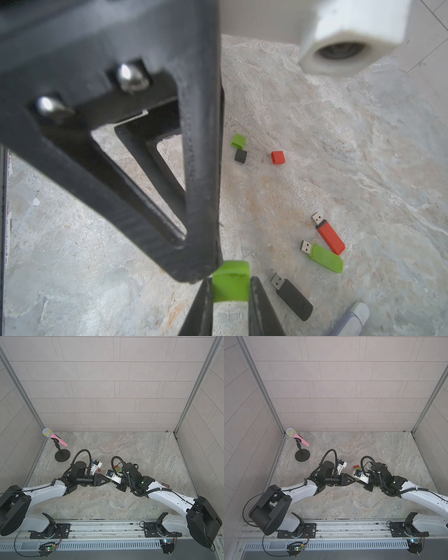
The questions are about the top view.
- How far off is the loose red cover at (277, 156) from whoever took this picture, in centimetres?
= 27.3
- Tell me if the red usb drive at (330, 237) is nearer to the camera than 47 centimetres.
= yep
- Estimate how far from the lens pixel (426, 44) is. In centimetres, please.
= 36.8
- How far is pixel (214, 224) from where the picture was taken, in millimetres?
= 65
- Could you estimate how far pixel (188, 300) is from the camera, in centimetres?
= 19.1
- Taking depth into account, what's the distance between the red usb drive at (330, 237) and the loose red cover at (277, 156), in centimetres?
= 12.1
